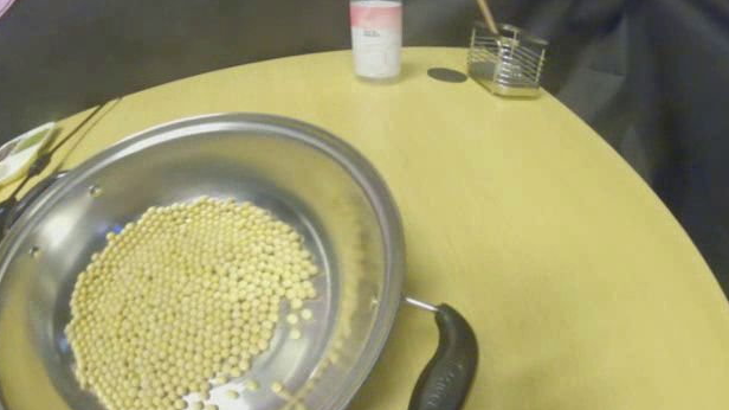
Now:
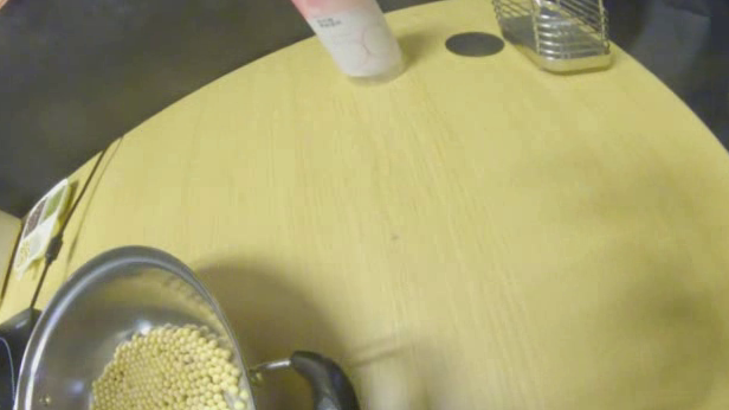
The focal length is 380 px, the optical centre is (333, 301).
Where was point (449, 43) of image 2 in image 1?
[429, 71]
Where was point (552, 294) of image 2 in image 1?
[515, 194]
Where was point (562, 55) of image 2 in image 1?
[510, 84]
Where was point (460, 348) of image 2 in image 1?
[465, 216]
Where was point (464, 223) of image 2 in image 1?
[452, 157]
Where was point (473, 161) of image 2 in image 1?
[452, 131]
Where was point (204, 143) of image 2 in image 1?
[225, 103]
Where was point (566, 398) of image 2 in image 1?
[542, 246]
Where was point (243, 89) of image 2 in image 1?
[260, 76]
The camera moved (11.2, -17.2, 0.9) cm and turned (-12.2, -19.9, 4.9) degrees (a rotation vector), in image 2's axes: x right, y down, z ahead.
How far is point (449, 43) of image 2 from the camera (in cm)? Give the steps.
Same point in image 1: (429, 71)
Lens distortion: too large to triangulate
Depth ≈ 27.1 cm
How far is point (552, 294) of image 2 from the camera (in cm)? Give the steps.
Same point in image 1: (515, 194)
Lens distortion: too large to triangulate
Depth ≈ 18.6 cm
